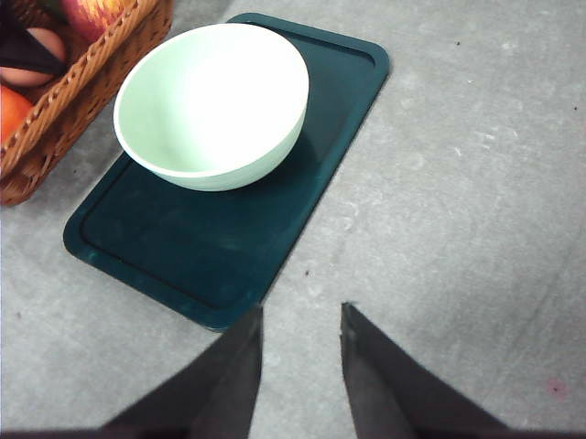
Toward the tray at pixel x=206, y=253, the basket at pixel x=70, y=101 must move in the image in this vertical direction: down.
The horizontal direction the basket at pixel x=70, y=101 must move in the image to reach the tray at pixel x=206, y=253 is right.
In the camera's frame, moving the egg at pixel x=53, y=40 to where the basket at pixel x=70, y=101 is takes 4.7 centimetres to the right, 6.9 centimetres down and 5.7 centimetres back.
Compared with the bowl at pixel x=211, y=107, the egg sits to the left in the photo.
